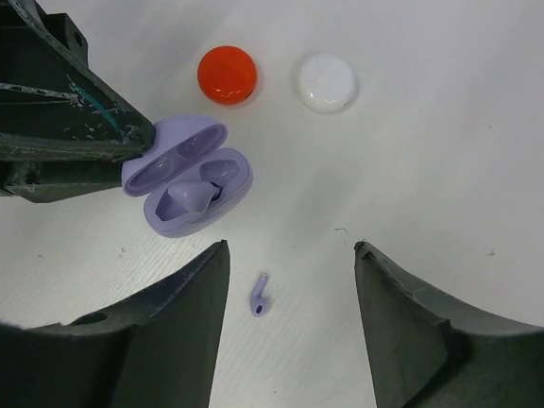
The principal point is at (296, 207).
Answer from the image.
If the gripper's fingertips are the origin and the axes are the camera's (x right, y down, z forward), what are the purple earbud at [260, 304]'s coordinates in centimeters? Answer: -2.6, 5.9, 13.7
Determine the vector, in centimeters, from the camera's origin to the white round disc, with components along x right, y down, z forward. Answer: 2.5, -10.4, 29.7
